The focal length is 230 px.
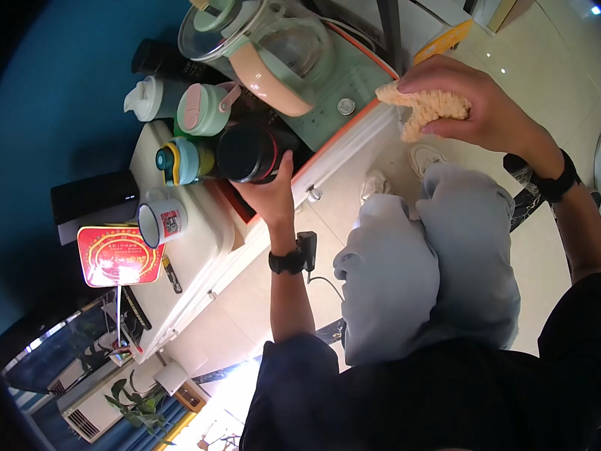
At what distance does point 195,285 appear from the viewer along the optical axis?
43.6 centimetres

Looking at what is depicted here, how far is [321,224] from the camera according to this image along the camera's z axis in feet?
2.59

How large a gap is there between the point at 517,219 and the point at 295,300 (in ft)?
2.49

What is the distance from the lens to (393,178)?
673 mm

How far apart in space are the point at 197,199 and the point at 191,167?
7.6cm

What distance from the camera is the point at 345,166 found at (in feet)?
2.35

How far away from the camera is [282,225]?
34.5cm

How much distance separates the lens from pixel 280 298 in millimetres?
368

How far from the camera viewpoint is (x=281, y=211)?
0.34 metres

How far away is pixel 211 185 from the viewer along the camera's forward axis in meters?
0.40

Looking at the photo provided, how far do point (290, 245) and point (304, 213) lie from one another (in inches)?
18.21

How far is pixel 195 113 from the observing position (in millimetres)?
283

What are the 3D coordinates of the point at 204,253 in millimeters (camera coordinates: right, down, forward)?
(-170, 49, 381)

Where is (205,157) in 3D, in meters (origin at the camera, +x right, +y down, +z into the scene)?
(-0.155, -0.108, 0.340)

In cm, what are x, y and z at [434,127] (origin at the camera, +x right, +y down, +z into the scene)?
(12.4, -9.3, 17.6)
